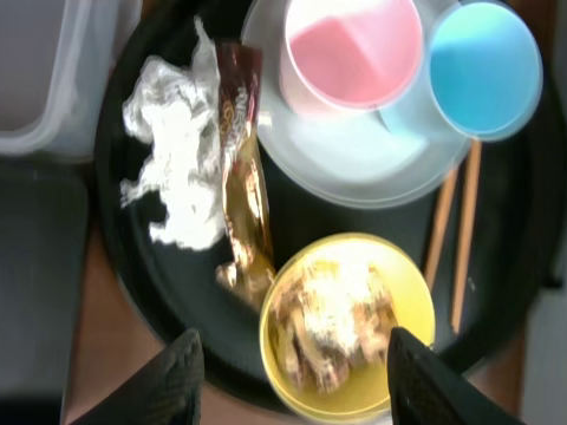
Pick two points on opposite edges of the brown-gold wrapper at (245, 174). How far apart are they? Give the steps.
Physical span ≈ 16.5 cm
Edge pixels: (245, 301), (246, 47)
Span in the image = √((246 - 245)² + (301 - 47)²) = 254 px
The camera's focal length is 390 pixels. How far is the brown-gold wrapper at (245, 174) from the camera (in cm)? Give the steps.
Depth = focal length · physical span / span in the image = 390 · 16.5 / 254 = 25.3 cm
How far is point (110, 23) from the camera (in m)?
0.24
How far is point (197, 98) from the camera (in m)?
0.24
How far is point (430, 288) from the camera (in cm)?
31.1
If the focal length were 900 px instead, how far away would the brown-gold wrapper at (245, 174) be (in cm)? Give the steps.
Depth = focal length · physical span / span in the image = 900 · 16.5 / 254 = 58.5 cm
